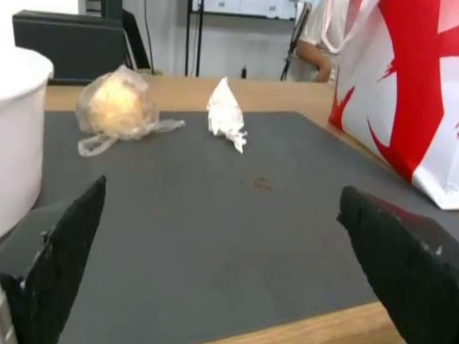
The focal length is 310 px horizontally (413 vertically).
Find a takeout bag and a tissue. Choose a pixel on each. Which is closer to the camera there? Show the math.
Takeout bag: pixel (418, 97), depth ≈ 36.2 cm
Tissue: pixel (224, 116), depth ≈ 44.9 cm
Compare the depths: 36.2 < 44.9
Closer to the camera: takeout bag
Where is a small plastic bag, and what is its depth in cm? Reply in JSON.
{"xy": [117, 110], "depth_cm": 40.8}
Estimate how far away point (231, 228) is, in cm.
28.8
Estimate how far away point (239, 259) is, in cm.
25.6
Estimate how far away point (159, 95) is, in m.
0.639
